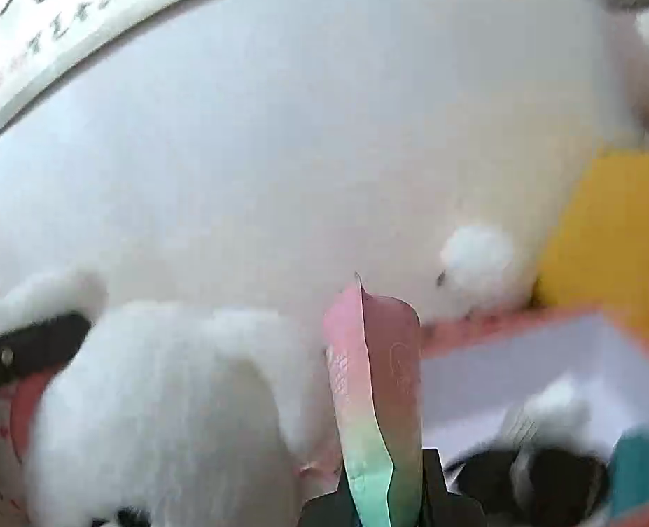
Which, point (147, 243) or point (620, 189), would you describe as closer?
point (620, 189)

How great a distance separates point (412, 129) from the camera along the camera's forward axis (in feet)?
2.895

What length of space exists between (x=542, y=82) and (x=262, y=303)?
66.6 cm

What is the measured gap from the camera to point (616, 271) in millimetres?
661

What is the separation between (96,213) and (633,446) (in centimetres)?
97.6

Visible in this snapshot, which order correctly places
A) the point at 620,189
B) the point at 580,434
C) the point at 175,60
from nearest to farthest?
the point at 580,434
the point at 620,189
the point at 175,60

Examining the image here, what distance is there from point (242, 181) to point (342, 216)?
19.5 centimetres

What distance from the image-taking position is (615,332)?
0.513 metres

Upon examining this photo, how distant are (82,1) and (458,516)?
1106 millimetres

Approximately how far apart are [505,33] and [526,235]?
0.389 meters

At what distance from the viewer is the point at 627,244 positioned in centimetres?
65.5

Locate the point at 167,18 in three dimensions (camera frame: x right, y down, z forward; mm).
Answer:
(-307, -470, 856)

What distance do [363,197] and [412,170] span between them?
0.099 m

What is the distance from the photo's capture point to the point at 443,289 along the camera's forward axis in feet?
2.883

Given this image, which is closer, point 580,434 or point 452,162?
point 580,434

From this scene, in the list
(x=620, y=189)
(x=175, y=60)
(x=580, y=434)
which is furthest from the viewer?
(x=175, y=60)

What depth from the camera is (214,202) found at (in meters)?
0.936

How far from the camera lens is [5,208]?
96.1 centimetres

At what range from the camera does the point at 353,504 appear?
0.081m

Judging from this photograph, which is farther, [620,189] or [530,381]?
[620,189]

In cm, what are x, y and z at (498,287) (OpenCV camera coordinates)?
(29.1, 3.7, 82.6)

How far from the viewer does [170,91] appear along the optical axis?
0.890m

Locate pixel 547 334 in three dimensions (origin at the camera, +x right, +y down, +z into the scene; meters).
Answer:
(0.261, 0.079, 0.556)
